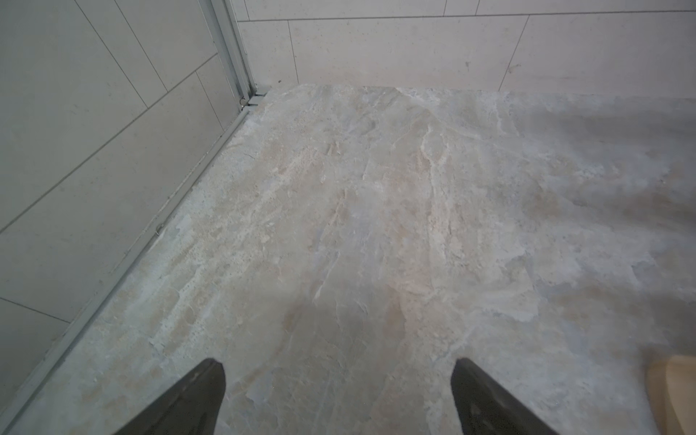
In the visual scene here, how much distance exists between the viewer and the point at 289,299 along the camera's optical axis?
0.573 feet

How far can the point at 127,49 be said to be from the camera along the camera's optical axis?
230mm

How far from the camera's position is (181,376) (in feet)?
0.496

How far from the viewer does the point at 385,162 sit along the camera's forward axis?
246 millimetres

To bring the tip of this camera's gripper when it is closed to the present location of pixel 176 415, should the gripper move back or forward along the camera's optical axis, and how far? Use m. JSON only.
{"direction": "back", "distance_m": 0.029}

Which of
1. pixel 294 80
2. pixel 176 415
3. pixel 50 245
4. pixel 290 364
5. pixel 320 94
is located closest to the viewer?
pixel 176 415

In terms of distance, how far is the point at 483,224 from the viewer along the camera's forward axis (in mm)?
198

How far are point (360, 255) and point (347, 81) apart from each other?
0.965 ft

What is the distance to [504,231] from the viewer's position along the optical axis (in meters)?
0.192

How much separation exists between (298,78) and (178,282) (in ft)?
1.091

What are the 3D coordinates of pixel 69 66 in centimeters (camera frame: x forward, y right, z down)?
(19.5, -21.6, -12.3)

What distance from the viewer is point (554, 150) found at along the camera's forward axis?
0.240 metres

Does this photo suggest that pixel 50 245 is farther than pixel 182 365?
Yes

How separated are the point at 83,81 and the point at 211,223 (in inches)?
5.95

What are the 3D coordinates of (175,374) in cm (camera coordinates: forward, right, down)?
(15.2, -10.2, 8.6)

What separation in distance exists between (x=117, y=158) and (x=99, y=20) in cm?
10.8

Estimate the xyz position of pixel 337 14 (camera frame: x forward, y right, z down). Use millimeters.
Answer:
(329, -1, -272)

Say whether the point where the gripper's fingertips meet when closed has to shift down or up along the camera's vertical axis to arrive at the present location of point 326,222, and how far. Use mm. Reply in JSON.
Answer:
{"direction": "up", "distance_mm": 54}

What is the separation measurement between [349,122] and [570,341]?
0.881 ft

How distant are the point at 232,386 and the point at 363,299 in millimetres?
95

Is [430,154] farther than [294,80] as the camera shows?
No

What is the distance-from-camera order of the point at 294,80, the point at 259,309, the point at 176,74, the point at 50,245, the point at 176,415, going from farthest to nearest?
the point at 294,80, the point at 176,74, the point at 50,245, the point at 259,309, the point at 176,415

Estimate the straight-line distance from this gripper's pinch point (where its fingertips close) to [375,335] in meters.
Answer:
0.068

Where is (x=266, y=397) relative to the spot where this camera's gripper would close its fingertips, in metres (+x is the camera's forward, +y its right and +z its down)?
(0.047, -0.042, 0.043)

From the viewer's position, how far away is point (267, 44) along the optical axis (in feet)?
1.206

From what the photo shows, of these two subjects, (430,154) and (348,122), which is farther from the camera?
(348,122)

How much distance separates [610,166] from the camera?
223mm
